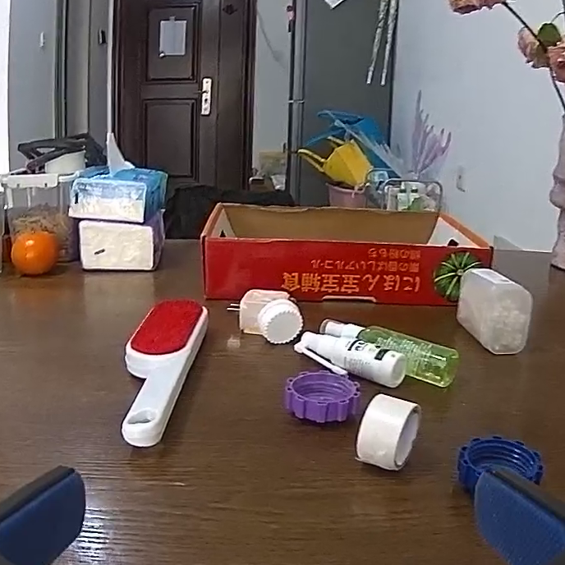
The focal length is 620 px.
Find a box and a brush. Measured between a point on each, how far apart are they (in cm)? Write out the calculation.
Box: at (314, 253), depth ≈ 66.5 cm
Brush: at (163, 346), depth ≈ 48.7 cm
Gap in the image plane ≈ 16.0 cm
Depth gap = 66.5 − 48.7 = 17.8 cm
Distance = √(gap in the image plane² + depth gap²) = √(16.0² + 17.8²) = 23.9 cm
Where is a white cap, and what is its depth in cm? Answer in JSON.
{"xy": [277, 319], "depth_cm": 55.6}
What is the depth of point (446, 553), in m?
0.31
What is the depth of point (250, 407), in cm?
45.4
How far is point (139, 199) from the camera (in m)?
0.76
